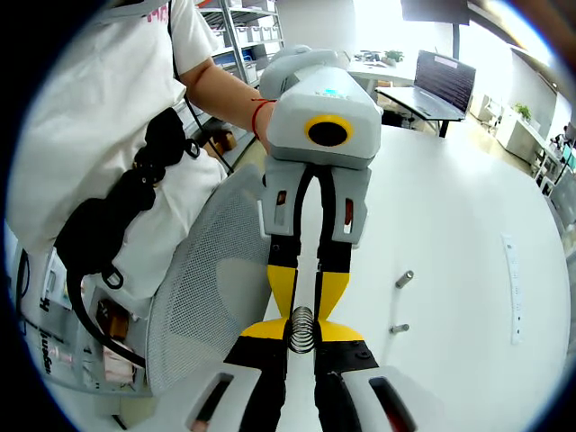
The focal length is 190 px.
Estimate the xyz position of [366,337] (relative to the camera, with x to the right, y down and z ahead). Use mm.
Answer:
(112, 177, 261)

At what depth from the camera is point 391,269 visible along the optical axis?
0.318m

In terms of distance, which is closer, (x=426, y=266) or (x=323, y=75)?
(x=323, y=75)

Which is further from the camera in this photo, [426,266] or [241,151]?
[241,151]

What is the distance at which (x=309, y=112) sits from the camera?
81 mm

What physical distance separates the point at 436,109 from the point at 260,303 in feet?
2.856

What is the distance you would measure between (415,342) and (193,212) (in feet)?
1.344

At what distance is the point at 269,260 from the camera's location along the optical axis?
0.132 meters

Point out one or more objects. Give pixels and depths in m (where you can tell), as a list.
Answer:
- mesh chair (202,288)
- spring (301,328): 0.102 m

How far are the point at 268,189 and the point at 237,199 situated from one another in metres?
0.215

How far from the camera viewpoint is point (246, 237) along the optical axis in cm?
34.5

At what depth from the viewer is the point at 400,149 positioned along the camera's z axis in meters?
0.502

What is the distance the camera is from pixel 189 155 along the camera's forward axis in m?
0.231

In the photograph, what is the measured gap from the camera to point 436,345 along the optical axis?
8.68 inches

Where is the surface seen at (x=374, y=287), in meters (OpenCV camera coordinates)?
(0.135, 0.102, 0.306)

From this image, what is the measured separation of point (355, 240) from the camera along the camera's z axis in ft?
0.431

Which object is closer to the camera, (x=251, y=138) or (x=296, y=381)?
(x=296, y=381)

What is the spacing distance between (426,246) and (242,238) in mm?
365
